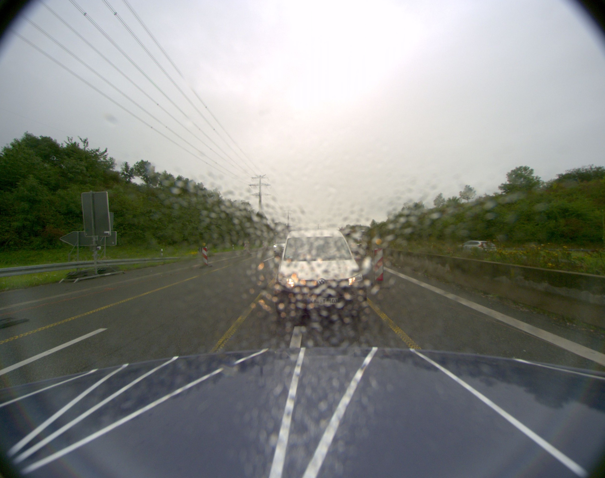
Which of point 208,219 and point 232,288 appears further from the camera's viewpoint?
point 208,219

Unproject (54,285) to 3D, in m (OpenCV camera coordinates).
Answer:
(-10.31, 1.81, 8.79)

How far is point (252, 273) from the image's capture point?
1057 centimetres

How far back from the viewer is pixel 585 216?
116ft

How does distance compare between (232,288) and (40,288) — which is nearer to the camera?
(232,288)

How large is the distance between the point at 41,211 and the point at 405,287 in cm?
3292

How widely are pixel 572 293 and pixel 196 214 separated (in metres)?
46.1

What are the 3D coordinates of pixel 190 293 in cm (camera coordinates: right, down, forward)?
(-370, 171, 696)

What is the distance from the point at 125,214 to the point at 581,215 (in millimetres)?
70087

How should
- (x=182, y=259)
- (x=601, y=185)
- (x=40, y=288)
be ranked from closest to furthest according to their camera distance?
(x=40, y=288)
(x=182, y=259)
(x=601, y=185)

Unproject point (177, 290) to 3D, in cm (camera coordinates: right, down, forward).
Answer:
(-440, 172, 743)

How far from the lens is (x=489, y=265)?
615 centimetres

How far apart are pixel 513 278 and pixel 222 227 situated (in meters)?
44.1

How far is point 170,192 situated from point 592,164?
99335 millimetres

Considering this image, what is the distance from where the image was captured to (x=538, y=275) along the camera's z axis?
14.3ft

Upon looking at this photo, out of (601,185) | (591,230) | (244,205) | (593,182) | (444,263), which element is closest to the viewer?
(444,263)

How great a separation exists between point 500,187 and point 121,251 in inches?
3188

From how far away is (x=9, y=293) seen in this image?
7441mm

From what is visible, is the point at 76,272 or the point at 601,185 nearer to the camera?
the point at 76,272

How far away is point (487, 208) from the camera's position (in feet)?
145

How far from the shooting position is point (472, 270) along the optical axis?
606 centimetres

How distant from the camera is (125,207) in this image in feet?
91.7

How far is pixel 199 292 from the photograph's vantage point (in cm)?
701
